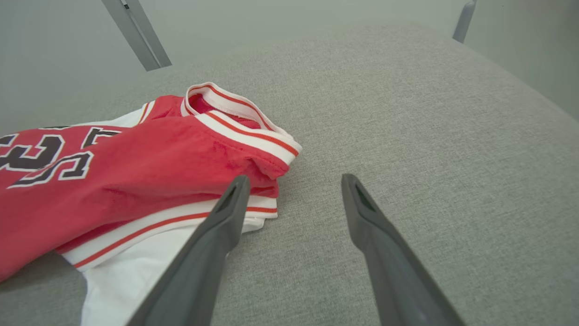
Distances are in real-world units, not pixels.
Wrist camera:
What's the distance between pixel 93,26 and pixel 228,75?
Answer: The distance is about 51.2 cm.
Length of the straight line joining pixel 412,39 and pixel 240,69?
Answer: 25.8 cm or so.
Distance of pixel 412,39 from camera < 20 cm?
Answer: Nope
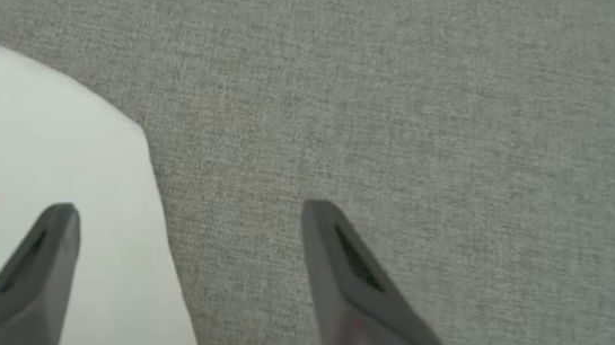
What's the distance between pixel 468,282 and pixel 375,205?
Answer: The distance is about 3.4 cm.
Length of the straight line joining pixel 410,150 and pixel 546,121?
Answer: 4.9 cm or so.
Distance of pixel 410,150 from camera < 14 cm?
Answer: Nope
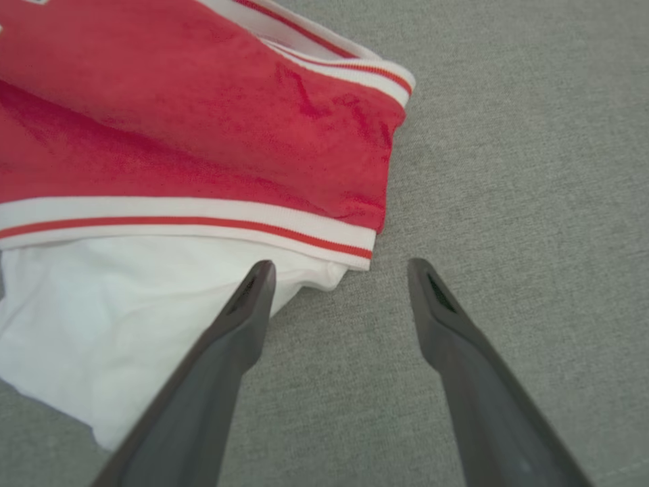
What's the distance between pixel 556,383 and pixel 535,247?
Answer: The distance is about 5.7 cm.
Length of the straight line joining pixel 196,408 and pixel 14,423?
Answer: 12.3 cm or so.
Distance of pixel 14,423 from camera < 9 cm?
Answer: Nope
